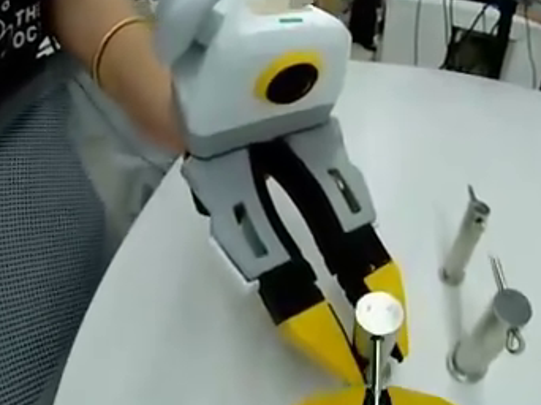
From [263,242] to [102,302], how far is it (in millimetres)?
155

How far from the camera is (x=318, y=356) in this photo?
13.0 centimetres

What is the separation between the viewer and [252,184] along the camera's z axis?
0.154m

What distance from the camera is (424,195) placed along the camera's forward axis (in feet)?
0.845

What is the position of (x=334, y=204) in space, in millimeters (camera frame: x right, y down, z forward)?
(31, 1, 161)

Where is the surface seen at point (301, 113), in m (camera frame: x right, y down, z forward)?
(0.013, -0.041, 0.150)

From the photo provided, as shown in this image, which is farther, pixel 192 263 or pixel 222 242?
pixel 192 263

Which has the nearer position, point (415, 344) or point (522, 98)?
point (415, 344)

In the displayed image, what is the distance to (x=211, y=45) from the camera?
0.383ft

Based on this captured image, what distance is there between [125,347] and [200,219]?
4.63 inches

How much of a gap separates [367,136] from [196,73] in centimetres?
24.9

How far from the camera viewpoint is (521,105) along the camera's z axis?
0.392 m

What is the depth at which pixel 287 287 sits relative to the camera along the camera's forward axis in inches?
5.48

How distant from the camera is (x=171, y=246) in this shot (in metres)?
0.252

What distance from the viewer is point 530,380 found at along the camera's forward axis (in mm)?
127

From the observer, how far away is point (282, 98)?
13.1cm

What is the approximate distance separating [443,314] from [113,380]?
0.700 ft

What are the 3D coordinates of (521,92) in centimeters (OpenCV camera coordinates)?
(41.0, -20.7, 43.2)

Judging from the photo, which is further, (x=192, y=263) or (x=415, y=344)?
(x=192, y=263)

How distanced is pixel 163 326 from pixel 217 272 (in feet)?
0.174

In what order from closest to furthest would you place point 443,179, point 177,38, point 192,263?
point 177,38, point 192,263, point 443,179

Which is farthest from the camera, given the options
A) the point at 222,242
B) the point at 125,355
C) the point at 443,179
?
the point at 443,179

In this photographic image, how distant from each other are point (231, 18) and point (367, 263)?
0.404 feet
